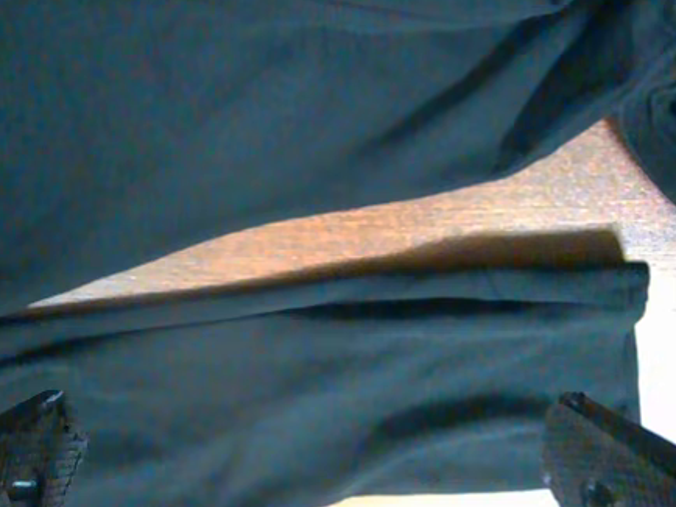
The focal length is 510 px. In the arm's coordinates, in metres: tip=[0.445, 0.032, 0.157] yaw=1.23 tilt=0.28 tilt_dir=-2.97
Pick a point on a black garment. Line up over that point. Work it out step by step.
Black garment: pixel (281, 398)
Where the gripper would land: (357, 244)
Gap right in the picture ~ -0.039 m
Gap up in the picture ~ -0.086 m
Picture right, in the arm's axes = (cos(yaw), sin(yaw)) = (cos(1.23), sin(1.23)) = (0.334, 0.942)
Picture up, in the arm's axes = (-sin(yaw), cos(yaw)) = (-0.942, 0.334)
Move = gap right * picture right + gap up * picture up = -0.039 * (0.334, 0.942) + (-0.086) * (-0.942, 0.334) = (0.068, -0.065) m
Goal = tip + move = (0.445, 0.032) + (0.068, -0.065) = (0.513, -0.033) m
Distance to move = sqrt(0.068**2 + (-0.065)**2) = 0.094 m
Lined up before moving (within 0.02 m)? 0.094 >= 0.02, so no
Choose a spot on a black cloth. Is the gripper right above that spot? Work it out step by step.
Black cloth: pixel (73, 124)
Where the gripper would land: (357, 244)
Gap right in the picture ~ -0.146 m
Gap up in the picture ~ 0.059 m
Picture right, in the arm's axes = (cos(yaw), sin(yaw)) = (cos(1.23), sin(1.23)) = (0.334, 0.942)
Picture up, in the arm's axes = (-sin(yaw), cos(yaw)) = (-0.942, 0.334)
Move = gap right * picture right + gap up * picture up = -0.146 * (0.334, 0.942) + 0.059 * (-0.942, 0.334) = (-0.104, -0.118) m
Goal = tip + move = (0.445, 0.032) + (-0.104, -0.118) = (0.341, -0.086) m
Distance to move = sqrt((-0.104)**2 + (-0.118)**2) = 0.157 m
Lined up (within 0.02 m)? 0.157 >= 0.02, so no
